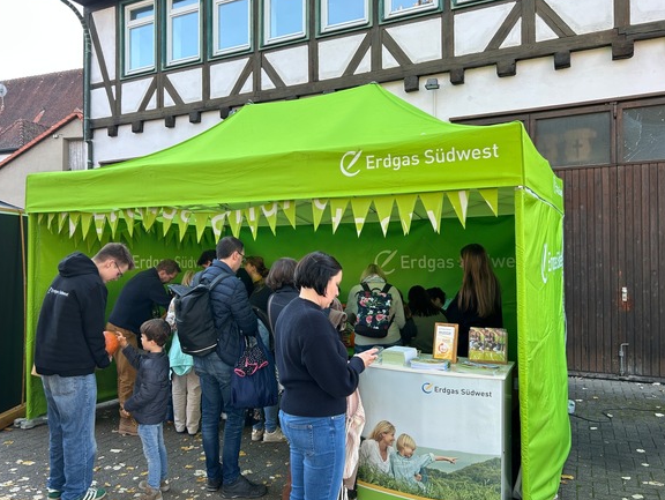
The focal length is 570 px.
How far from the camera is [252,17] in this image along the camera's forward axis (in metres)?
9.88

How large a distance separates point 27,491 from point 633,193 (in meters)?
7.32

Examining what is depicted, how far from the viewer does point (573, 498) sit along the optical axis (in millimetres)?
3927

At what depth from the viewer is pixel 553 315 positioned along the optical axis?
13.7ft

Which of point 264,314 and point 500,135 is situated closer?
point 500,135

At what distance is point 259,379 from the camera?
3.81 metres

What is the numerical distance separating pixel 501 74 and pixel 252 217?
201 inches

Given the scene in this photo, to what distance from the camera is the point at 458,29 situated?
27.2 ft

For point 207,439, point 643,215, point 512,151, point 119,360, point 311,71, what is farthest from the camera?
point 311,71

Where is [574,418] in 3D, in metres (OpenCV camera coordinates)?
(2.47, 1.73, 5.89)

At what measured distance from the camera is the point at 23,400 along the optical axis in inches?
224

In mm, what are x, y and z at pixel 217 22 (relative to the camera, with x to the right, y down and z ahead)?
(-2070, -4092, 10324)

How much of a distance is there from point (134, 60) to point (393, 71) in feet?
18.1

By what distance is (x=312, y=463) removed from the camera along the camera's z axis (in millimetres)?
2589

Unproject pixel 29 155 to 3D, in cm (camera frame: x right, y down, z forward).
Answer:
(-986, -308, 1847)

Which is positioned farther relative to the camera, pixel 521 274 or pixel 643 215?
pixel 643 215

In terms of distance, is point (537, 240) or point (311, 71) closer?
point (537, 240)

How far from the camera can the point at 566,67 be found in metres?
7.69

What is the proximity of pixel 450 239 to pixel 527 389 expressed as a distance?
3263 millimetres

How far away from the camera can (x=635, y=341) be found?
7503 mm

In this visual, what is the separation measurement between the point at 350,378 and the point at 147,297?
3.25 m

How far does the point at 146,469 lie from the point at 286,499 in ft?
4.46

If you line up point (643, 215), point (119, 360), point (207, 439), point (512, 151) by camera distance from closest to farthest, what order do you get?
1. point (512, 151)
2. point (207, 439)
3. point (119, 360)
4. point (643, 215)
